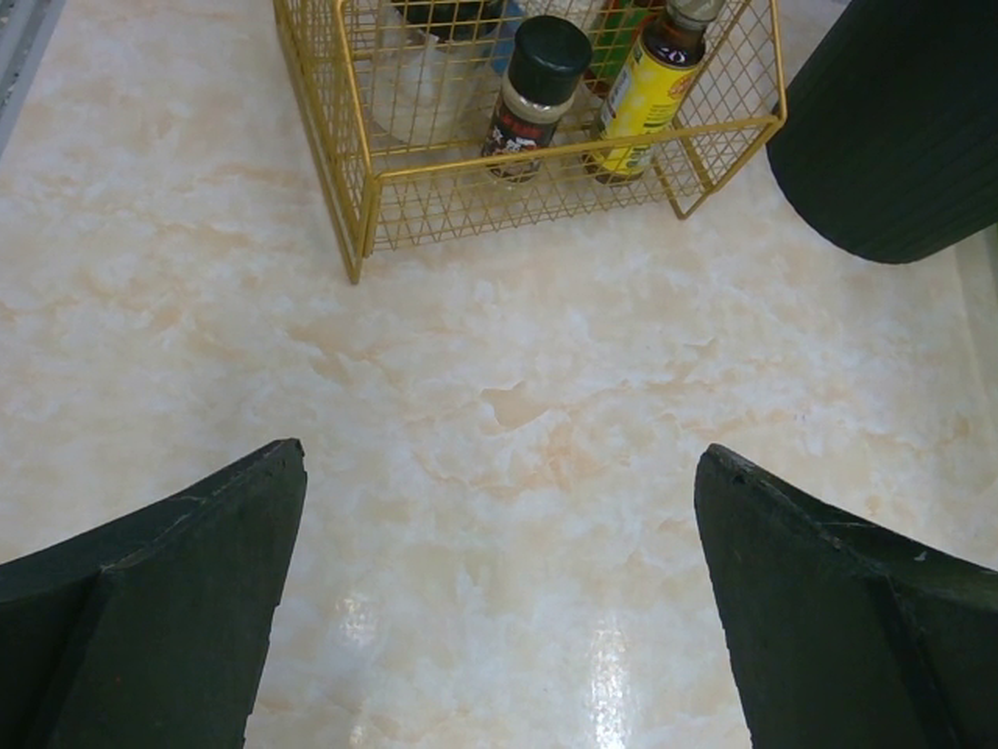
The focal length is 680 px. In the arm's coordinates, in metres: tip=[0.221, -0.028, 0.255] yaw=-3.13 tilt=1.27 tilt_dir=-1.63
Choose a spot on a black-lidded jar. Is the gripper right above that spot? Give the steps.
Black-lidded jar: at (552, 47)
Going straight down, the gripper lands at: (389, 577)
Gap right in the picture ~ 0.053 m
Gap up in the picture ~ 0.245 m
Picture right, in the arm's axes = (cos(yaw), sin(yaw)) = (cos(-3.13), sin(-3.13)) = (-1.000, -0.012)
Picture up, in the arm's axes = (-sin(yaw), cos(yaw)) = (0.012, -1.000)
Move = gap right * picture right + gap up * picture up = 0.053 * (-1.000, -0.012) + 0.245 * (0.012, -1.000) = (-0.050, -0.246) m
Target = tip + move = (0.221, -0.028) + (-0.050, -0.246) = (0.171, -0.274) m
Length of the move = sqrt((-0.050)**2 + (-0.246)**2) = 0.251 m
Lined up (within 0.02 m)? 0.251 >= 0.02, so no
